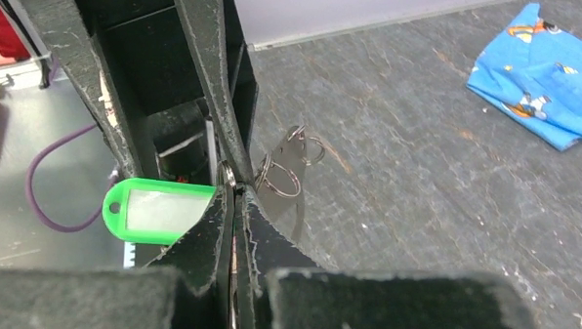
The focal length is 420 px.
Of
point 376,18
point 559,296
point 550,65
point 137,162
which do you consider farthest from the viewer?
point 376,18

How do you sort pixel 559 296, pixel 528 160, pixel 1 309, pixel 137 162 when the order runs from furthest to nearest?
1. pixel 528 160
2. pixel 559 296
3. pixel 137 162
4. pixel 1 309

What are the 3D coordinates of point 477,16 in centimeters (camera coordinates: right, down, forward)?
(31.5, -25.5, 75.0)

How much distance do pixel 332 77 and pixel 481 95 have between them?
8.44 inches

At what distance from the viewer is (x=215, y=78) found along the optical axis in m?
0.150

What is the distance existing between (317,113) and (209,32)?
48.9 cm

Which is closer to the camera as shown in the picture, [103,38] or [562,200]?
[103,38]

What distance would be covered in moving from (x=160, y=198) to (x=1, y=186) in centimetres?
57.7

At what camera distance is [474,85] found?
0.638m

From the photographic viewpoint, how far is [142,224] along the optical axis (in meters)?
0.141

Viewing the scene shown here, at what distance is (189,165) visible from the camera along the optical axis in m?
0.232

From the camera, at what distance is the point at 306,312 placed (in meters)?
0.033

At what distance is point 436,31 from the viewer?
731mm

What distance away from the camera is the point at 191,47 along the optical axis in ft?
0.497

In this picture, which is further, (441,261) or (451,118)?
(451,118)

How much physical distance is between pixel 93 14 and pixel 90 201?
17.80 inches

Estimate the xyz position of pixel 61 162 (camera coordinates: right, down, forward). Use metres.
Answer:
(-0.346, -0.002, 0.599)

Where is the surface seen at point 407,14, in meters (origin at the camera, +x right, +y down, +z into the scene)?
(0.209, -0.273, 0.780)

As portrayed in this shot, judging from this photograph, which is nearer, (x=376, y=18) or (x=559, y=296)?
(x=559, y=296)

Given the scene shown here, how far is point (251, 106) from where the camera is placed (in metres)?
0.197

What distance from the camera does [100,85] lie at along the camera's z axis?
145 millimetres

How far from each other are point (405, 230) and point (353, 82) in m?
0.260

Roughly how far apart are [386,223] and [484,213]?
0.113 metres
